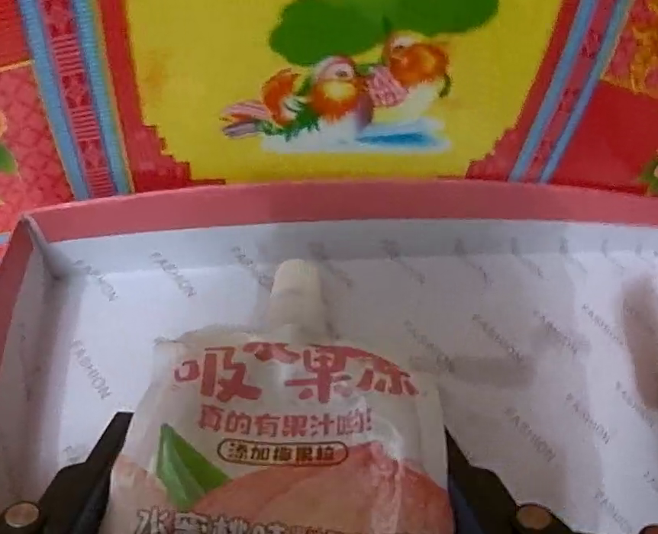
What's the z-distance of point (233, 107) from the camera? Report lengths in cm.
12.2

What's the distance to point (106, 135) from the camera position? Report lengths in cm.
11.8

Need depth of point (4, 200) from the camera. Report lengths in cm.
12.5

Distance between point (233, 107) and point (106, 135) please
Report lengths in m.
0.037

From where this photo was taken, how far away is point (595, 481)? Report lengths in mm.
124

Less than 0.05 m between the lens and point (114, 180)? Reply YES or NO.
NO.

